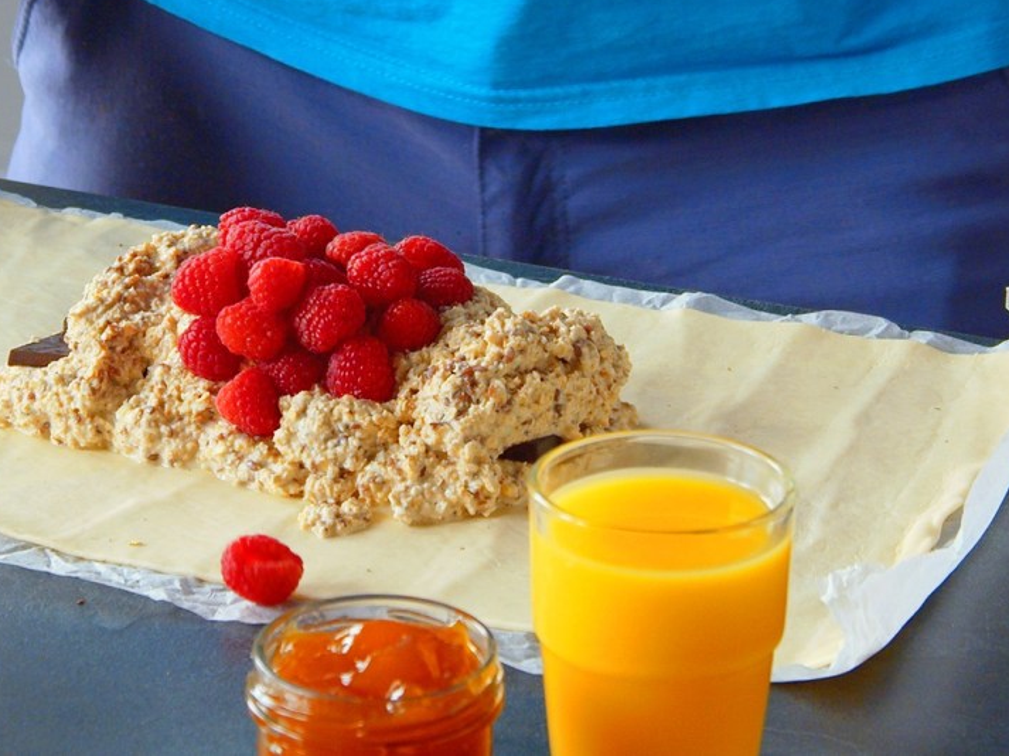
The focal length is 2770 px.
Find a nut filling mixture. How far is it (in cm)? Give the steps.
Location: (319, 373)
Edges: (23, 347), (634, 412)
Size in the image = sqrt((634 - 23)^2 + (412 - 347)^2) = 614 px
True size: about 17.9 cm
Distance = focal length * true size / size in the image = 2770 * 17.9 / 614 = 80.8 cm
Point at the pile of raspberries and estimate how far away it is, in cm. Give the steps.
Location: (309, 309)
Edges: (183, 333), (471, 285)
Size in the image = sqrt((471 - 183)^2 + (333 - 285)^2) = 292 px
True size: about 8.5 cm
Distance = focal length * true size / size in the image = 2770 * 8.5 / 292 = 80.6 cm
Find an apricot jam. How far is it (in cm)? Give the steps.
Location: (377, 678)
Edges: (246, 681), (501, 678)
Size in the image = sqrt((501 - 246)^2 + (681 - 678)^2) = 255 px
True size: about 5.8 cm
Distance = focal length * true size / size in the image = 2770 * 5.8 / 255 = 63.0 cm
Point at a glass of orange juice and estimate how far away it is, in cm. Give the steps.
Location: (657, 592)
Edges: (653, 751), (662, 432)
Size in the image = sqrt((662 - 653)^2 + (751 - 432)^2) = 319 px
True size: about 7.4 cm
Distance = focal length * true size / size in the image = 2770 * 7.4 / 319 = 64.3 cm
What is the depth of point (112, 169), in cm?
111.8
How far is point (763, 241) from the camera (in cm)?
99.6
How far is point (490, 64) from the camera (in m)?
0.990
